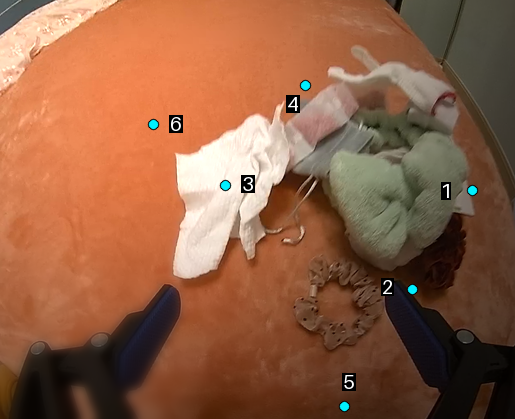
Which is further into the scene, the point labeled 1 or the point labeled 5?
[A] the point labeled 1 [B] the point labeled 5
[A] the point labeled 1
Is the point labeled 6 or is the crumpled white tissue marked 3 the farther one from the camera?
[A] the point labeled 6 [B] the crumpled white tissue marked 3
[A] the point labeled 6
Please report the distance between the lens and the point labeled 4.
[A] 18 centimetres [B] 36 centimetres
[B] 36 centimetres
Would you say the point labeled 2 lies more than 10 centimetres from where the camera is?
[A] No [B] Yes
[B] Yes
